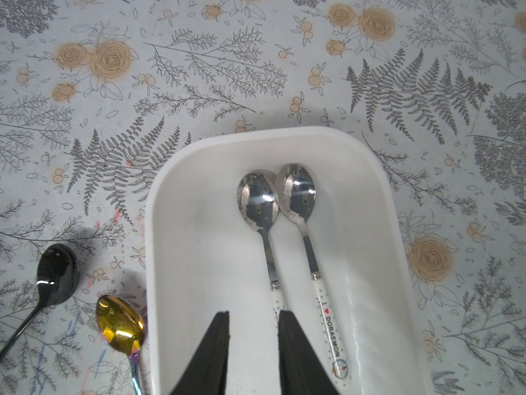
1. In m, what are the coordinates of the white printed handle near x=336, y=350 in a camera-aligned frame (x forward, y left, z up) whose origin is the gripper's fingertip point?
(0.087, -0.068, -0.067)
